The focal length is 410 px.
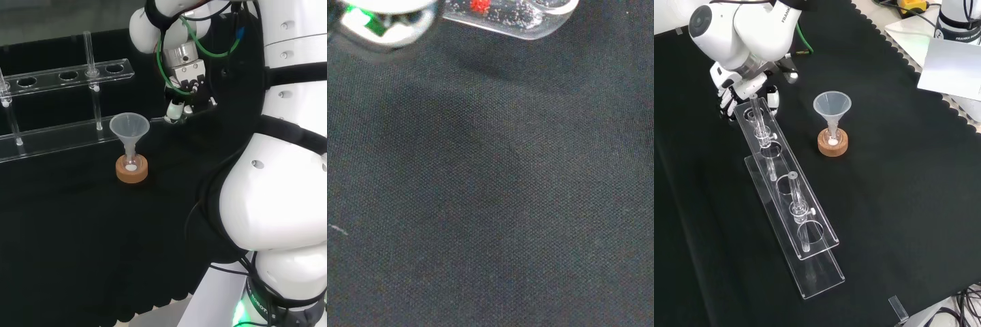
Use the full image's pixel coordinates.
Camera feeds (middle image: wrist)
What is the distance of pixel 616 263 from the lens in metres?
0.13

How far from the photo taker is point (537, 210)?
0.13 meters

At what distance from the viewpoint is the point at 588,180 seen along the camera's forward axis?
0.449ft

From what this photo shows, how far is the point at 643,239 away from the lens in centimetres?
13.2

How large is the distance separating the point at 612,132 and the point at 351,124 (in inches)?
3.45

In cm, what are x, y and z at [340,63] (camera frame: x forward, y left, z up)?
(14.1, 5.0, 3.4)

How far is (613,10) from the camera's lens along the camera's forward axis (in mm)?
168

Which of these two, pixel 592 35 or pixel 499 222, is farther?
pixel 592 35

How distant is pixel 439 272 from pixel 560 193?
1.79 inches

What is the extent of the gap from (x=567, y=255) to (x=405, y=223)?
1.95 inches

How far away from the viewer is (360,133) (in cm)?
13.2

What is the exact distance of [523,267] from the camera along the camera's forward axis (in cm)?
12.3

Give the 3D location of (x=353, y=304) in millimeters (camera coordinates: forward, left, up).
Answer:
(113, 37, -38)

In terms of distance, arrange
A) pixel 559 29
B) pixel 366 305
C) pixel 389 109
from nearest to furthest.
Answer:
pixel 366 305 < pixel 389 109 < pixel 559 29

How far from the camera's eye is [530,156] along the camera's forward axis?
5.40 inches

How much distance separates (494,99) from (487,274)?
59 mm

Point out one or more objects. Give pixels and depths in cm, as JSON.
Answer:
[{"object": "counter", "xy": [489, 211], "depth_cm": 12.8}]
